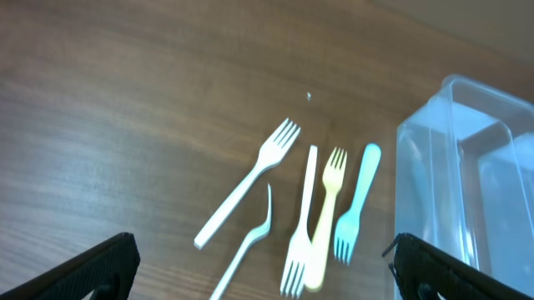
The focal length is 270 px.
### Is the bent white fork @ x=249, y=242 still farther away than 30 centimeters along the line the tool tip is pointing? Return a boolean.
false

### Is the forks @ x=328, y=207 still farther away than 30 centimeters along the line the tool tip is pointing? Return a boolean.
false

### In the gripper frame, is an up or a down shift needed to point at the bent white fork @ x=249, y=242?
down

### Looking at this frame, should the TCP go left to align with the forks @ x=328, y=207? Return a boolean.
false

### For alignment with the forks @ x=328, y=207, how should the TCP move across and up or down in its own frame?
right: 6.9 centimeters; down: 12.0 centimeters

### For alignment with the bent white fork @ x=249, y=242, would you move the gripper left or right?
left

